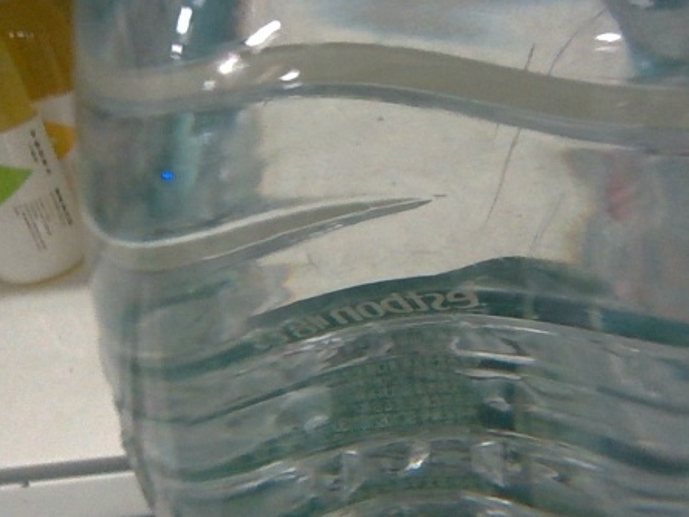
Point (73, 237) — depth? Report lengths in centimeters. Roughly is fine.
38 cm.

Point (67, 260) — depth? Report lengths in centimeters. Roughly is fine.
40 cm.

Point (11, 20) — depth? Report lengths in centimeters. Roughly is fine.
36 cm.

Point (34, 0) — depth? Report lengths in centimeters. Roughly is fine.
37 cm.

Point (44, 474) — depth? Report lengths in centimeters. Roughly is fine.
30 cm.

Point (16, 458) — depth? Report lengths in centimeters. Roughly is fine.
31 cm.

